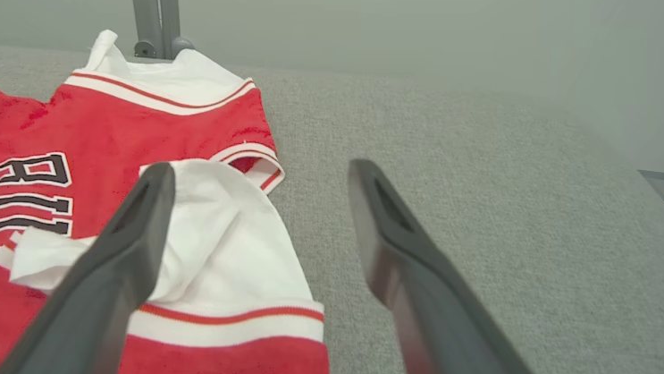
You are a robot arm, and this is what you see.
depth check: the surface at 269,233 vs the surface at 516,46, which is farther The surface at 516,46
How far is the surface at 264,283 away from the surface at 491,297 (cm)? ~13.5 cm
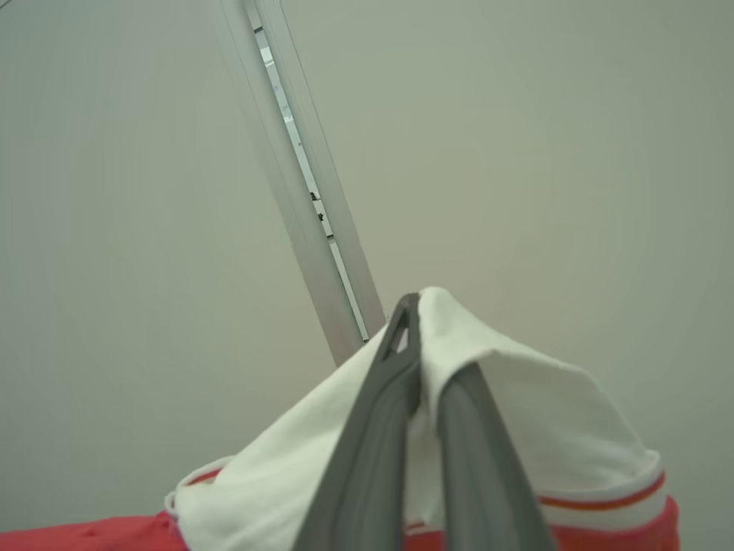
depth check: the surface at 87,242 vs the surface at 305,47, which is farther The surface at 87,242
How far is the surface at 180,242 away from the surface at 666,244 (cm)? ~59.6 cm
